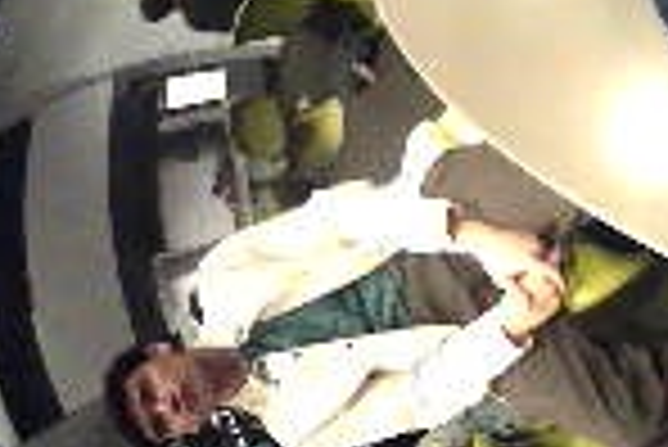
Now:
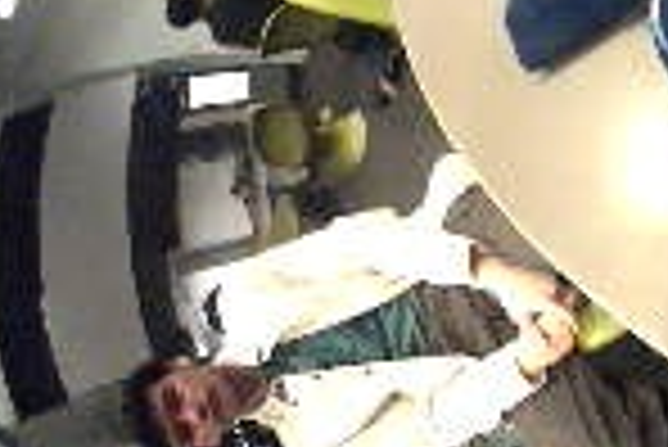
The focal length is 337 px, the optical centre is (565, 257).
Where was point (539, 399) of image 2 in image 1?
[526, 364]
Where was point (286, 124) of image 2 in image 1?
[263, 114]
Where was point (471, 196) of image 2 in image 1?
[449, 158]
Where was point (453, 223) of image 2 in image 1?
[431, 187]
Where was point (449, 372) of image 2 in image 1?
[433, 343]
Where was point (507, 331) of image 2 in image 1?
[491, 297]
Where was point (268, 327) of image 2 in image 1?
[246, 306]
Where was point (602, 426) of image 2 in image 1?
[593, 389]
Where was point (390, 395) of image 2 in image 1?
[373, 371]
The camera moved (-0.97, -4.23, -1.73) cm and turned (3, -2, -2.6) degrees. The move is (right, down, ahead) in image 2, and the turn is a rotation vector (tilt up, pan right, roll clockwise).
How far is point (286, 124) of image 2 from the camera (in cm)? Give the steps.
Match in image 1: (263, 114)
Lens distortion: too large to triangulate
Depth by eye ≈ 179.4 cm
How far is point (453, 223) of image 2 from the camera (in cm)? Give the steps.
Match in image 1: (431, 187)
Lens distortion: too large to triangulate
Depth by eye ≈ 59.0 cm
